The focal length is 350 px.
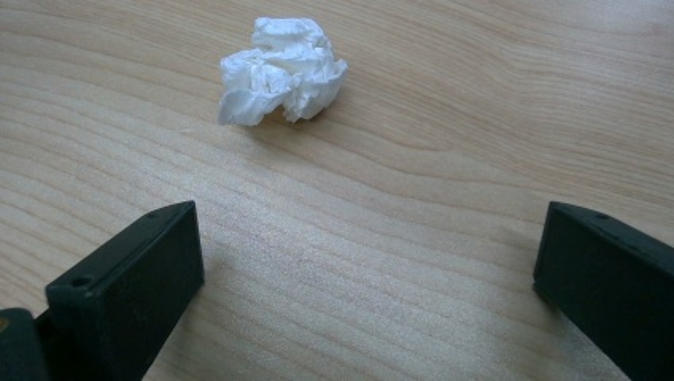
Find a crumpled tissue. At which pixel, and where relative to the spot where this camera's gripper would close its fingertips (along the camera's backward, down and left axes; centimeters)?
[282, 72], offset (1.3, -4.1, 2.4)

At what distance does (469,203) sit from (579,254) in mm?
38

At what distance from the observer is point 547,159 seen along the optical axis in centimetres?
11.3

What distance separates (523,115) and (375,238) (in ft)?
0.231

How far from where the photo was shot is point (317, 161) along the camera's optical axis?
11.4cm

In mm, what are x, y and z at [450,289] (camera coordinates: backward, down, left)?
(-96, 28, -32)

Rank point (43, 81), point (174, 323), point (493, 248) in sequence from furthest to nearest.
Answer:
point (43, 81) > point (493, 248) > point (174, 323)

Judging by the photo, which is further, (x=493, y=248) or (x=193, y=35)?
(x=193, y=35)

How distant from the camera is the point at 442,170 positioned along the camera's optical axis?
0.112 meters

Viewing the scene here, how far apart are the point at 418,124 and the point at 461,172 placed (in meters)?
0.022

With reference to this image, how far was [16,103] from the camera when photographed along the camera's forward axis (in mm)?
126

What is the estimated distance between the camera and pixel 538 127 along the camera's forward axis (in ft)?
0.389

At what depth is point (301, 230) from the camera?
104 millimetres

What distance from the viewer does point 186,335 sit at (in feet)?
0.300

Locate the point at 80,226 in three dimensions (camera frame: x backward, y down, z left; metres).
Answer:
(-0.105, 0.011, 0.078)

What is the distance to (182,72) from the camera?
13.2cm

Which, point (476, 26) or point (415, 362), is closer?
point (415, 362)

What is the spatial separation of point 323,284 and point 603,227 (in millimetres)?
66
